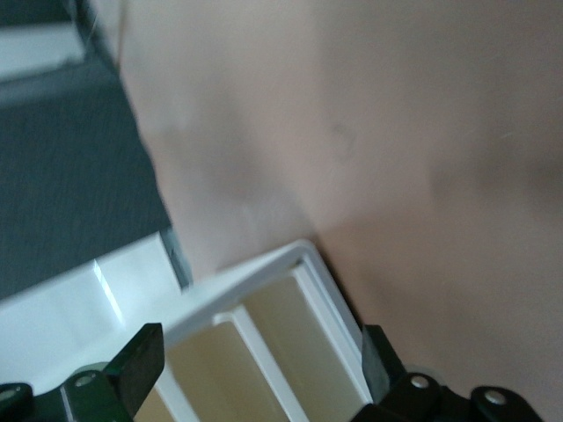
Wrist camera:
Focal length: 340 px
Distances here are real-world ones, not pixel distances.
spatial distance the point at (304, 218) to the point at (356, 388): 163 millimeters
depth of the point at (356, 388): 310 millimeters
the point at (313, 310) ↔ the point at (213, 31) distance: 267 millimeters
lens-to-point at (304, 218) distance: 311 millimeters
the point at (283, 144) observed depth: 290 millimeters
